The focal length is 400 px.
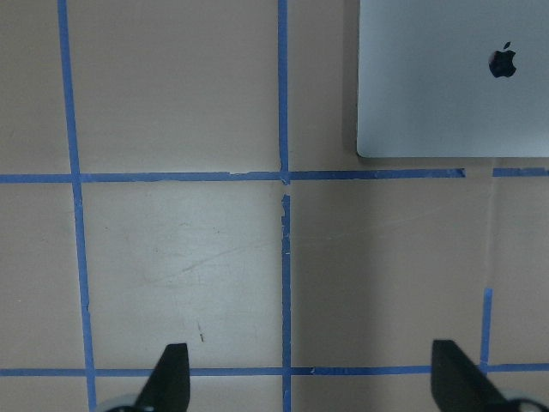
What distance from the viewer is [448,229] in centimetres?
46.5

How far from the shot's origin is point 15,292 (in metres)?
0.48

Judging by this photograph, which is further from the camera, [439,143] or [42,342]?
[42,342]

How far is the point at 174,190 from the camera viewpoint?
1.510 feet

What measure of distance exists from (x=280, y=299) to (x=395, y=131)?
236 mm

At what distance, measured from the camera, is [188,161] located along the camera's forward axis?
45.6 cm

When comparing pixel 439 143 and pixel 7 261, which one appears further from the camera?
pixel 7 261

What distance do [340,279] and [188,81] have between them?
0.29 metres

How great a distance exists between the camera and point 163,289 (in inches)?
18.78

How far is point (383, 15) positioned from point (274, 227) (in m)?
0.26

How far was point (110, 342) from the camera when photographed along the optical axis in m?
0.49

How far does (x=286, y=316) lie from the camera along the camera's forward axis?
0.48 metres

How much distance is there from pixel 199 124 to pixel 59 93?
0.16 m

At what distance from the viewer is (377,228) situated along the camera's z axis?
46.5 centimetres

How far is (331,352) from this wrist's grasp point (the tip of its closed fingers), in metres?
0.35

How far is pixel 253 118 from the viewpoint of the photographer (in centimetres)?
44.8

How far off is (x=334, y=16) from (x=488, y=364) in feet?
1.48

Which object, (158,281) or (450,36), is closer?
(450,36)

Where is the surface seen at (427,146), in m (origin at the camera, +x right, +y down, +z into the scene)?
(0.168, -0.068, 0.443)

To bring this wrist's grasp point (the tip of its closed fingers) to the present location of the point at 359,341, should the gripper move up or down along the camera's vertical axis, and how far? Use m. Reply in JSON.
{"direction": "down", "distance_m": 0.105}

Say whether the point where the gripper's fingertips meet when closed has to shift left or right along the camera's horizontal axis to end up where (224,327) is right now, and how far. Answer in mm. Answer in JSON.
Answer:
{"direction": "left", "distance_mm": 76}

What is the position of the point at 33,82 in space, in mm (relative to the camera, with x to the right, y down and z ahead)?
(-273, -140, 444)

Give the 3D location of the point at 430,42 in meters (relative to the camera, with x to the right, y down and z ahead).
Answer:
(0.165, -0.177, 0.427)

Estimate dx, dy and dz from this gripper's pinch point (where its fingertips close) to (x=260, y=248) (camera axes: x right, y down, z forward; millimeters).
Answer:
(-32, -9, 309)

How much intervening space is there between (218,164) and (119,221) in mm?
135
